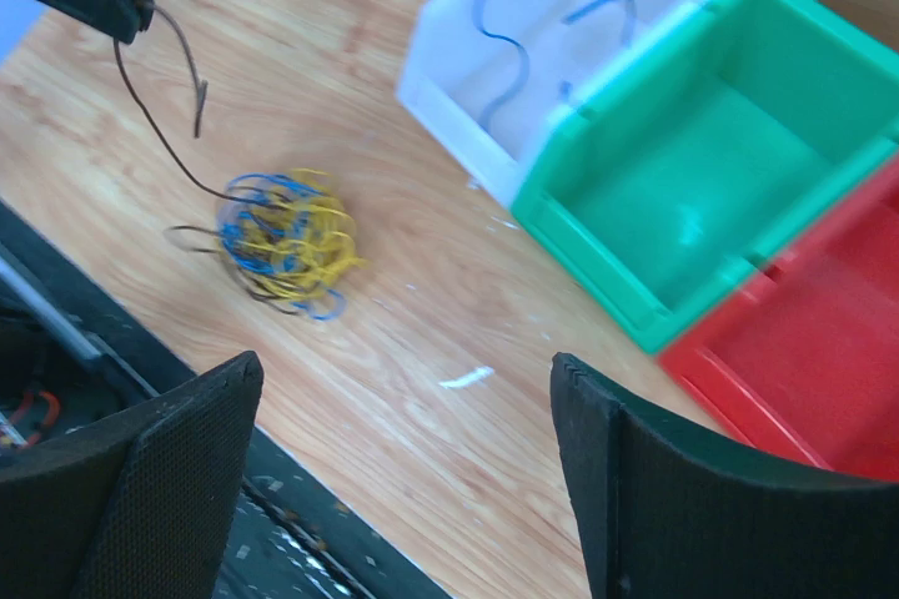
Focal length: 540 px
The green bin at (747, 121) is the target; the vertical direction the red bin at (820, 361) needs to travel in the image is up.
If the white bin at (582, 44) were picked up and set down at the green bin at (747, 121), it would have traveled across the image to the right.
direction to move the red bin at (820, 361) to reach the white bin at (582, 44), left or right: left
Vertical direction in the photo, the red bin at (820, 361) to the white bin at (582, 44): up.
